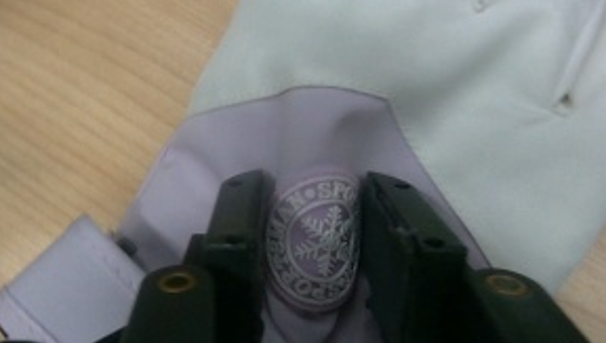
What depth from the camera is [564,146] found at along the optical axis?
4.94 inches

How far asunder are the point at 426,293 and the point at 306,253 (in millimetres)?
29

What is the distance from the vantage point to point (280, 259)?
0.314 feet

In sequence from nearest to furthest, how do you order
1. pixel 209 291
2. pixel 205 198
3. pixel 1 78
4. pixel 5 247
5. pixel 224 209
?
pixel 209 291
pixel 224 209
pixel 205 198
pixel 5 247
pixel 1 78

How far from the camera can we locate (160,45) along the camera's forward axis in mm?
187

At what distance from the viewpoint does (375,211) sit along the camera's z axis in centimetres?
9.4

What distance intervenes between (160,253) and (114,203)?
6.5 cm

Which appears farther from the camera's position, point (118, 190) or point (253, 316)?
point (118, 190)

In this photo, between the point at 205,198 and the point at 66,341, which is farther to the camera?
the point at 205,198

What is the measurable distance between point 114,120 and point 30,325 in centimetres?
11.1

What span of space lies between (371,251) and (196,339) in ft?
0.16

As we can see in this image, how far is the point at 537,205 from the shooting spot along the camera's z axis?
0.407ft

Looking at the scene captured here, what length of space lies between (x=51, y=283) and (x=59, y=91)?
12.2cm

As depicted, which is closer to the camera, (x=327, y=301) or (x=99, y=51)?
(x=327, y=301)

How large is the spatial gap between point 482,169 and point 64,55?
167mm

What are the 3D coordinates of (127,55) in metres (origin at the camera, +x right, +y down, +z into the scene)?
(-0.073, -0.048, 0.186)

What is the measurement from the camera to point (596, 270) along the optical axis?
0.511 ft

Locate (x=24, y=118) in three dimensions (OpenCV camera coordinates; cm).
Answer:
(-11.3, -2.1, 17.7)

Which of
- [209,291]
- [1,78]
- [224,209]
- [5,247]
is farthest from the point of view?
[1,78]

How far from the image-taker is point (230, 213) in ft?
0.28

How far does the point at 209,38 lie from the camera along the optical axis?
0.617 feet

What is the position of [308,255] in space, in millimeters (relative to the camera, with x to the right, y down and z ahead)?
(1, 18, 96)

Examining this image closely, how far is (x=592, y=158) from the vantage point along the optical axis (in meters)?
0.13
